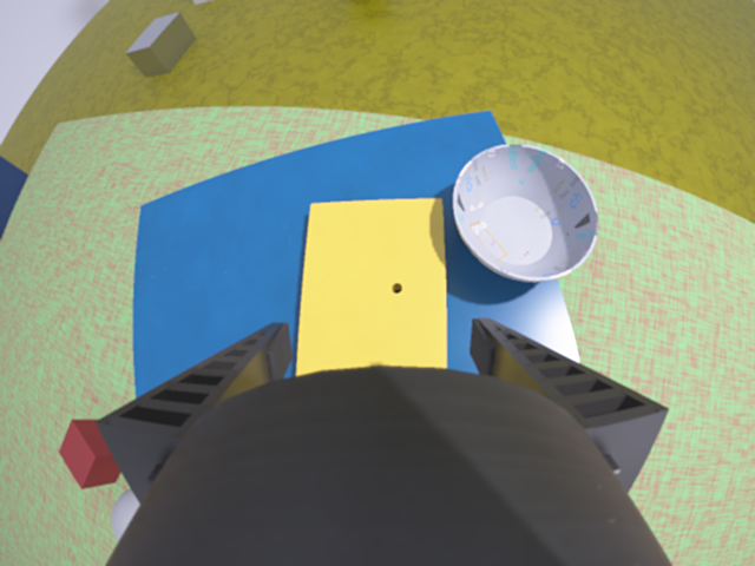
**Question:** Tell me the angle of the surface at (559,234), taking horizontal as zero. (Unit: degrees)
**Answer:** 47

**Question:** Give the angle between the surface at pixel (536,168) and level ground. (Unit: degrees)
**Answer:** 64

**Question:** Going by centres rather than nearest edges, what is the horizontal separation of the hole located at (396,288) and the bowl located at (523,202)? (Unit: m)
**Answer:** 0.097

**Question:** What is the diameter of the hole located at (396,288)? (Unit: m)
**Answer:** 0.007

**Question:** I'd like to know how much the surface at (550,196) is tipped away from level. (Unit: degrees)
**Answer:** 51

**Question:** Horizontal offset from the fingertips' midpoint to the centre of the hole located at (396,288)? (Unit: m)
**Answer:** 0.044

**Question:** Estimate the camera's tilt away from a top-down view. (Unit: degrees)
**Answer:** 18

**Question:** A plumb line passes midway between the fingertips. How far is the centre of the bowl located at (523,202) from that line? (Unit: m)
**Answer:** 0.122

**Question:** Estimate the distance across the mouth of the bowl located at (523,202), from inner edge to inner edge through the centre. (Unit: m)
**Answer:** 0.094

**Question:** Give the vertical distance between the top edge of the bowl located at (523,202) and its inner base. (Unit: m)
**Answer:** 0.036

